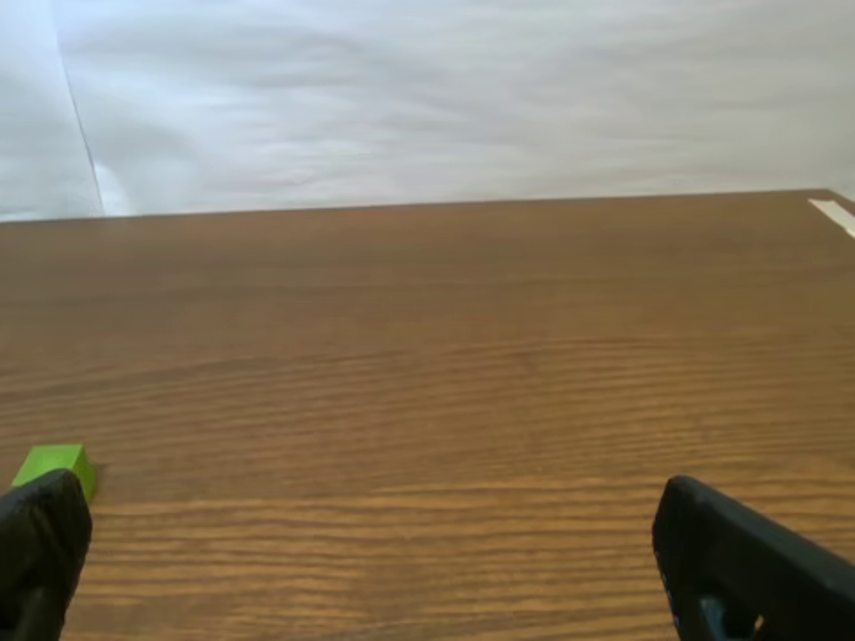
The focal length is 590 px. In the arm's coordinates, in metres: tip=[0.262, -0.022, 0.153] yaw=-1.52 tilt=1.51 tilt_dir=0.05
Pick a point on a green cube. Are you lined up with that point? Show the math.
Green cube: pixel (72, 453)
Where the gripper would land if it went straight down: below the picture
Error right in the picture ≈ -0.159 m
Error up in the picture ≈ 0.151 m
Picture right, in the arm's axes = (cos(yaw), sin(yaw)) = (cos(-1.52), sin(-1.52)) = (0.051, -0.999)
Picture up, in the arm's axes = (-sin(yaw), cos(yaw)) = (0.999, 0.051)
Move = error right × picture right + error up × picture up = -0.159 × (0.051, -0.999) + 0.151 × (0.999, 0.051) = (0.143, 0.167) m
Target = tip + move = (0.262, -0.022) + (0.143, 0.167) = (0.405, 0.145) m
Length of the move = √(0.143² + 0.167²) = 0.220 m
Lined up (within 0.02 m)? 0.220 ≥ 0.02, so no
